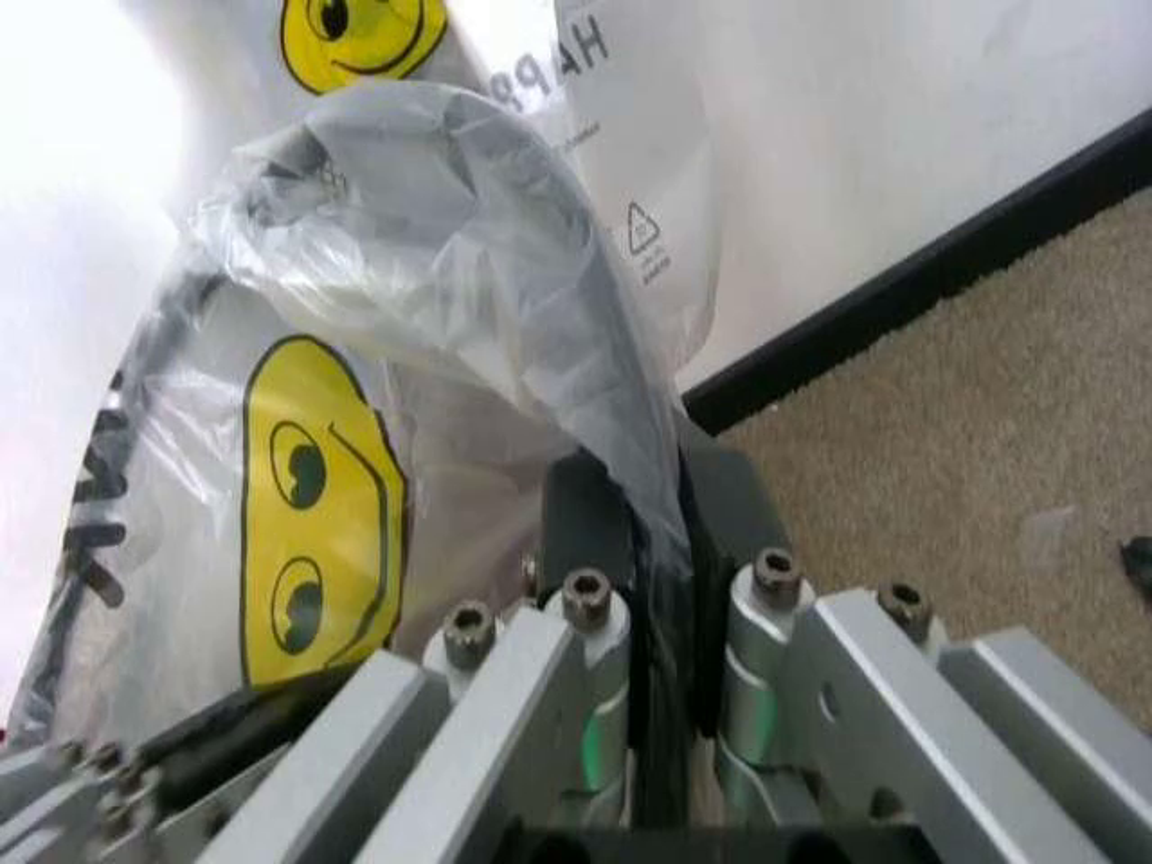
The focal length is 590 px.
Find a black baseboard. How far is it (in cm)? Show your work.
Position in the image: (1109, 170)
Endpoints: (915, 253), (942, 298)
Size in the image = √((942 - 915)² + (298 - 253)²) = 52 px
Real size ≈ 4.1 cm
Distance from the camera = focal length · real size / size in the image = 590 · 4.1 / 52 = 46.5 cm
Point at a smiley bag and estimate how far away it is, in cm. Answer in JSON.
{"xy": [393, 323], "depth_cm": 13.7}
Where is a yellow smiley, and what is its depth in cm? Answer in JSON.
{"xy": [321, 512], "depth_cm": 18.0}
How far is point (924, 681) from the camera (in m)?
0.067
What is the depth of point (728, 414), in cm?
52.3
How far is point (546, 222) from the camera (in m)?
0.123
